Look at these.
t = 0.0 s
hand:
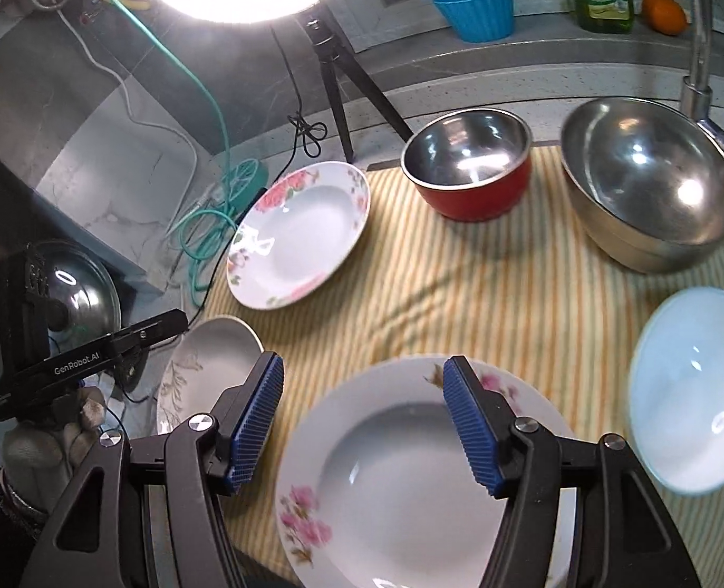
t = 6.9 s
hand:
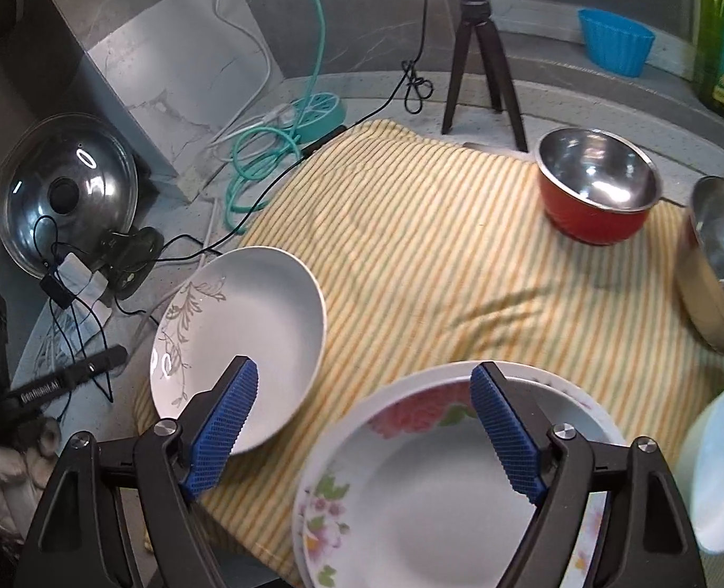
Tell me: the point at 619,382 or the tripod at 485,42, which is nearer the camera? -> the point at 619,382
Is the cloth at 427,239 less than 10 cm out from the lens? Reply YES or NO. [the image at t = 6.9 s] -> NO
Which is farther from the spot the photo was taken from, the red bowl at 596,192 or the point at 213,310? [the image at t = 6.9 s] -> the point at 213,310
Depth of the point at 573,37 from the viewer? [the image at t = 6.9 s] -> about 28.2 cm
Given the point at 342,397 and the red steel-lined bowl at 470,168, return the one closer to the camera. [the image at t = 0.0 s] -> the point at 342,397
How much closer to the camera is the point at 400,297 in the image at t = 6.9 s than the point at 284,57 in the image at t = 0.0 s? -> 13.0 cm
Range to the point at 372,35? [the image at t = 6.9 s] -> about 37.0 cm
